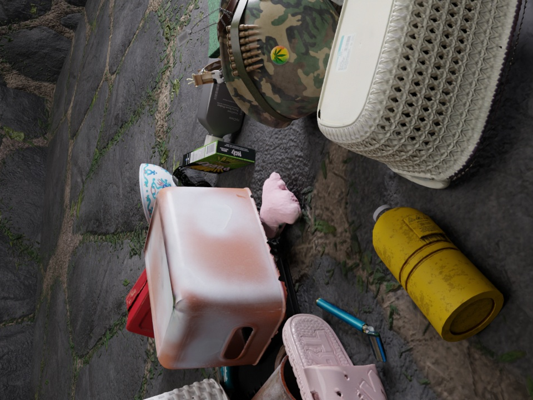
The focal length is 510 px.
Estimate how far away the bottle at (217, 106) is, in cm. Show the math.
Edge pixels: (209, 59), (230, 134)
Physical size ≈ 15.2 cm
Size in the image = √((230 − 209)² + (134 − 59)²) = 78 px
Depth = focal length × physical size / size in the image = 510 × 15.2 / 78 = 99.4 cm
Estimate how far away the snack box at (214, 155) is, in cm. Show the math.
Edge pixels: (186, 153), (254, 162)
Physical size ≈ 13.1 cm
Size in the image = √((254 − 186)² + (162 − 153)²) = 69 px
Depth = focal length × physical size / size in the image = 510 × 13.1 / 69 = 96.8 cm
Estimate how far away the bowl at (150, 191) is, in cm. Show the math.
Edge pixels: (142, 163), (148, 223)
Physical size ≈ 13.8 cm
Size in the image = √((148 − 142)² + (223 − 163)²) = 60 px
Depth = focal length × physical size / size in the image = 510 × 13.8 / 60 = 117.3 cm
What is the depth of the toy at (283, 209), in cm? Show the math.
Edge pixels: (273, 172), (273, 237)
Physical size ≈ 10.4 cm
Size in the image = 237 − 172 = 65 px
Depth = focal length × physical size / size in the image = 510 × 10.4 / 65 = 81.6 cm
